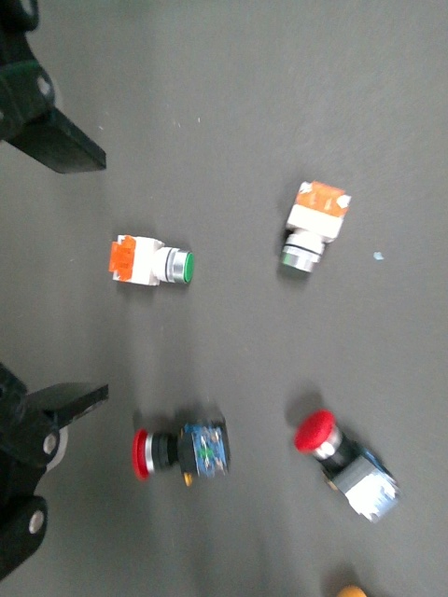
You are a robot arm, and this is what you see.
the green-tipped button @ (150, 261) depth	28.3 centimetres
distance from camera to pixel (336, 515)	29.5 centimetres
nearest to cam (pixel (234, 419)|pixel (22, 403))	Pixel (22, 403)
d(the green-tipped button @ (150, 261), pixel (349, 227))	15.9 centimetres
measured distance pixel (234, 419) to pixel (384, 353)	13.3 centimetres
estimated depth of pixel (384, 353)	28.4 centimetres
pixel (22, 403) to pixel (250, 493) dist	26.9 centimetres
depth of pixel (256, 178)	29.4 centimetres
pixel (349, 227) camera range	28.4 centimetres
